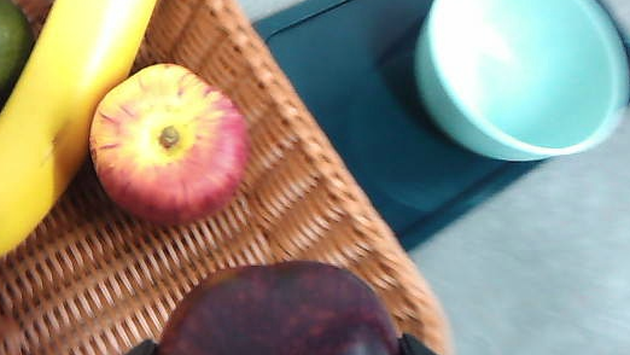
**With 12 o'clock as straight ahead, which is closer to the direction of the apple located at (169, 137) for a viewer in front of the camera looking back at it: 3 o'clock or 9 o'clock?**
3 o'clock.

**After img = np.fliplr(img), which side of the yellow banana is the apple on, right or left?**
Left.

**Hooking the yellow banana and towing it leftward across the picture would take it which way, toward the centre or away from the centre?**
Away from the centre.

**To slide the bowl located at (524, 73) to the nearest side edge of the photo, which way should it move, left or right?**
Right.

